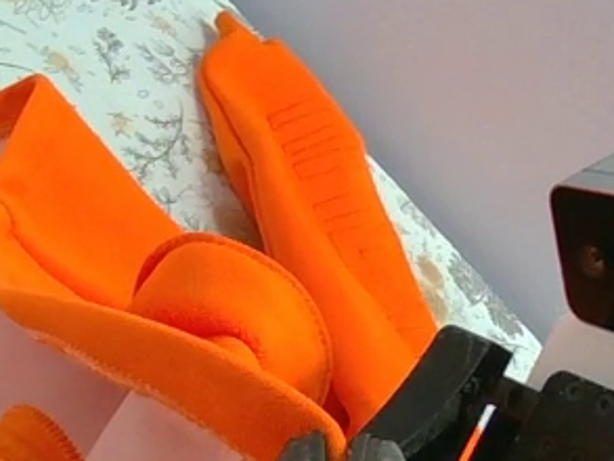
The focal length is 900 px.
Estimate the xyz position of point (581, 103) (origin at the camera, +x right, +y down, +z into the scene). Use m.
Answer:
(0.216, -0.099, 0.714)

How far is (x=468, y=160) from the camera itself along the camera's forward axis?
0.755m

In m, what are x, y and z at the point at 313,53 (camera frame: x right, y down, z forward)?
(0.007, -0.145, 0.774)

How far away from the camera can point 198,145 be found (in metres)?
0.576

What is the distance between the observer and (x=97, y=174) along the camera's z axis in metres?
0.437

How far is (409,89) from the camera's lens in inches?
29.72

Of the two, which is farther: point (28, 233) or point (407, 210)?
point (407, 210)

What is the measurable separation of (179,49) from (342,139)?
12.8 centimetres

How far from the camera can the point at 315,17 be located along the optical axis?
30.16 inches

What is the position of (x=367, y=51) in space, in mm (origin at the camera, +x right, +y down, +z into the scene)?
(51, -144, 759)

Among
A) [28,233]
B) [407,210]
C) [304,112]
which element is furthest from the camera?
[407,210]

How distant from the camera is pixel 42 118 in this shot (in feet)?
1.430

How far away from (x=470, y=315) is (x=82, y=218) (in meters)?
0.365

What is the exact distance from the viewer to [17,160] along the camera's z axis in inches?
16.39

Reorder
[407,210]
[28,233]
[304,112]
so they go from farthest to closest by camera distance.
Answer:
[407,210], [304,112], [28,233]

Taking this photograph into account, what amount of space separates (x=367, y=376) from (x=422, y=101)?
36.3cm

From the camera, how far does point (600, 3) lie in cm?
69.0

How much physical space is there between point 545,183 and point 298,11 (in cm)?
24.7

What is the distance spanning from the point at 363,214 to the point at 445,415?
16.18 inches

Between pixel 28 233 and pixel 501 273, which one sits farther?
pixel 501 273

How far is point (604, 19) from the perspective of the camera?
2.272 feet

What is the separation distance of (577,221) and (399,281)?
39.4cm
